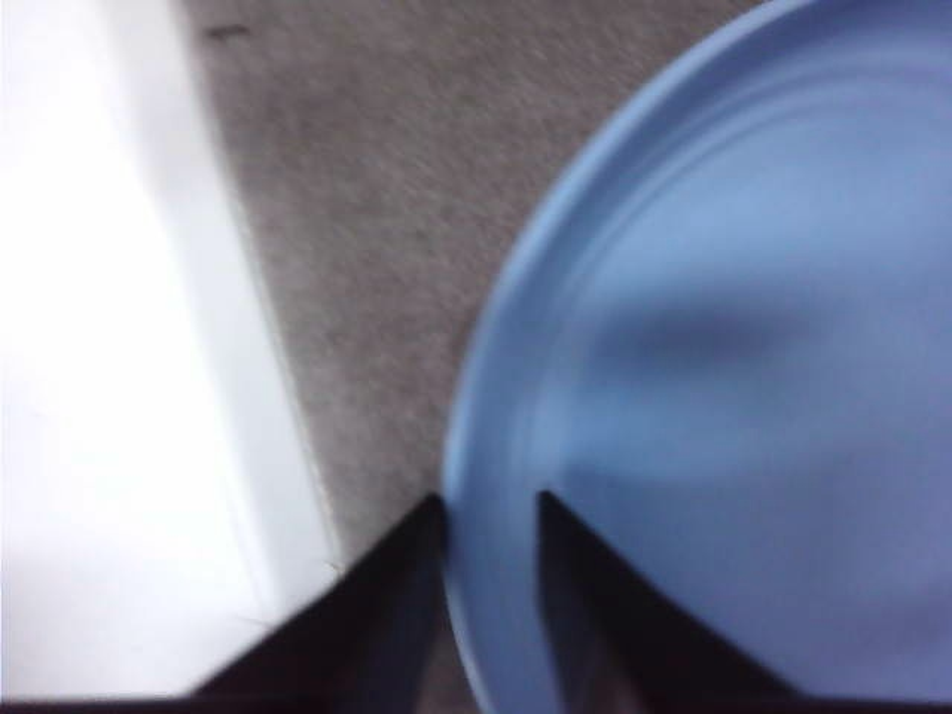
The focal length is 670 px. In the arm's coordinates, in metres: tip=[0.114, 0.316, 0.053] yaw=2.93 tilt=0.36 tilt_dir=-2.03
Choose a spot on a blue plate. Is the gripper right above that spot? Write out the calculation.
Blue plate: at (716, 372)
Where the gripper would land: (492, 515)
Gap right in the image: about 0.046 m
Gap up in the image: about 0.026 m
Image right, in the arm's axes = (cos(yaw), sin(yaw)) = (cos(2.93), sin(2.93)) = (-0.978, 0.210)
Image up, in the arm's axes = (-sin(yaw), cos(yaw)) = (-0.210, -0.978)
Move = gap right * image right + gap up * image up = 0.046 * (-0.978, 0.210) + 0.026 * (-0.210, -0.978) = (-0.050, -0.016) m
Target = tip + move = (0.114, 0.316) + (-0.050, -0.016) = (0.064, 0.300) m
Distance to move = sqrt((-0.050)^2 + (-0.016)^2) = 0.052 m
Lined up (within 0.02 m)? 0.052 >= 0.02, so no
